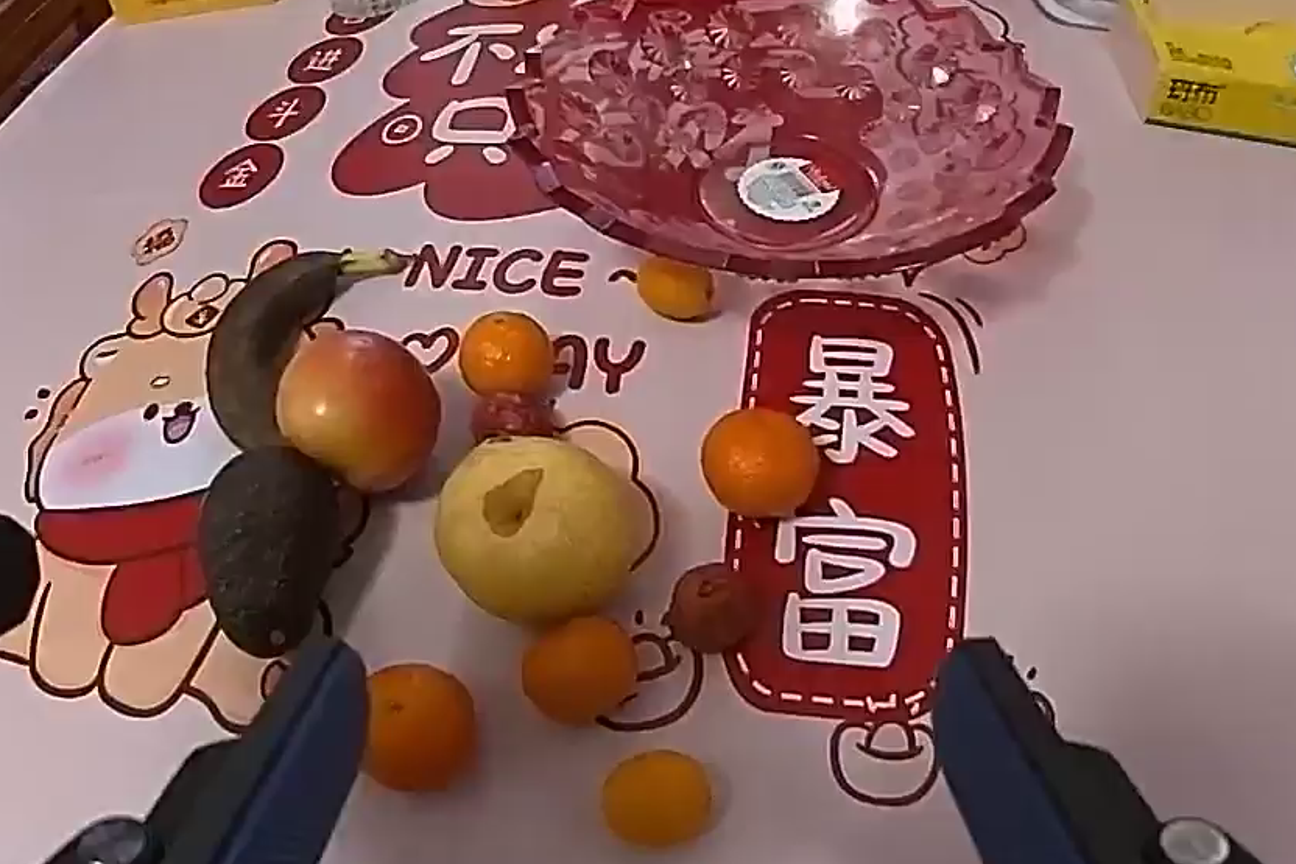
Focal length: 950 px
Which is further into the scene, the red apple at 355,403 or the yellow box at 1256,81? -> yellow box
How wide is the red apple at 355,403 where the fingers would close on it? (Unit: millimetres) Leave out the unit. -> 66
